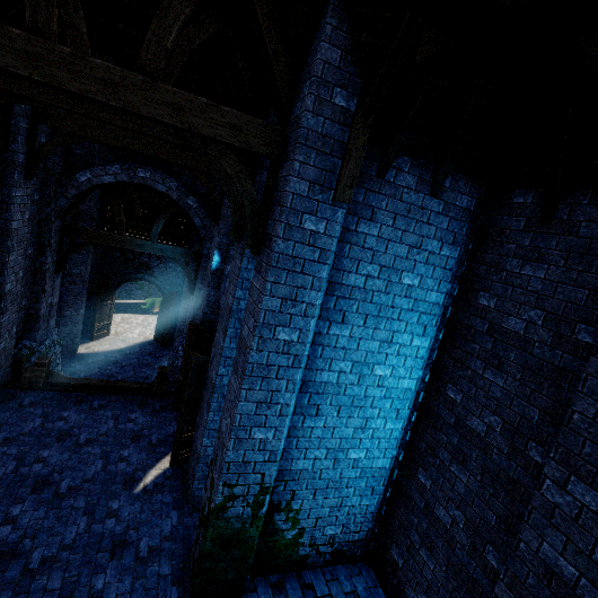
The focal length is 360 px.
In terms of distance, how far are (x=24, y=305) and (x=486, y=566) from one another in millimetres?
12756

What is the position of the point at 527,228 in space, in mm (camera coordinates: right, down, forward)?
(3180, -985, 4853)

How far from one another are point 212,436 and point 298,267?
4193 mm

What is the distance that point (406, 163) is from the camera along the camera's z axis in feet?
16.4

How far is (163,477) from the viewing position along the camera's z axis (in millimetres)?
7872

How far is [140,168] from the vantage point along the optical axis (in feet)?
38.0

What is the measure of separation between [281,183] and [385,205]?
1537 millimetres

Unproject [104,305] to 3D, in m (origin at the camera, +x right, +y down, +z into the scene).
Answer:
(-10.61, 0.31, 20.35)

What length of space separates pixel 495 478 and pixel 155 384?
892cm

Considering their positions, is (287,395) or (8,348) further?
(8,348)

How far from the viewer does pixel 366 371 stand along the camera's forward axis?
5.75 m

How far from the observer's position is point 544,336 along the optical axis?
14.4 ft

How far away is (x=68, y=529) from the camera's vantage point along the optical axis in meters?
6.30

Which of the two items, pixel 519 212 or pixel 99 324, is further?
pixel 99 324

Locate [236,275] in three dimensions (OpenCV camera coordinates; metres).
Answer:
(-1.09, -0.42, 6.43)

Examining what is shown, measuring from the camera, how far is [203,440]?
23.0 feet

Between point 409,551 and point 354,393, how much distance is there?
2.85m

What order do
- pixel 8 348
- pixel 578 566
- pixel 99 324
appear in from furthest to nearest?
1. pixel 99 324
2. pixel 8 348
3. pixel 578 566

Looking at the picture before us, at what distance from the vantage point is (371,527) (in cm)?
673

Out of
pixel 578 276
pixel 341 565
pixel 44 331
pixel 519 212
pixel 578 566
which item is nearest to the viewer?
pixel 578 566

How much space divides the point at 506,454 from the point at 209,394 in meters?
5.02

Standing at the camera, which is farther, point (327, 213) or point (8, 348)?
point (8, 348)

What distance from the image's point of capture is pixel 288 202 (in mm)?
4370
